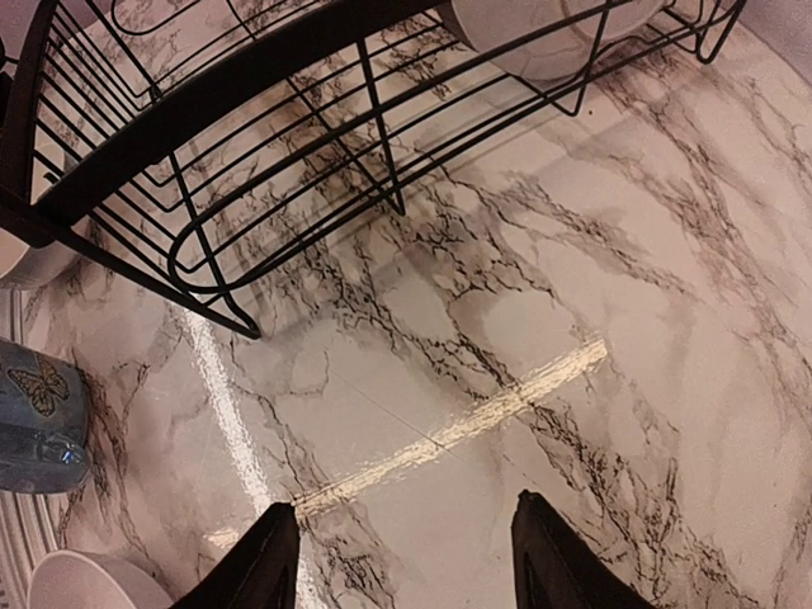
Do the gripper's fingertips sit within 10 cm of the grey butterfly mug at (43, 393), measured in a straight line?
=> no
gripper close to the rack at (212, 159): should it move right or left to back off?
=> right
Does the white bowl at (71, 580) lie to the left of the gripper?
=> yes
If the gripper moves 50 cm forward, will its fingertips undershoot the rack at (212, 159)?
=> no
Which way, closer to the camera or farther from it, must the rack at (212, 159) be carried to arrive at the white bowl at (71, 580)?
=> closer
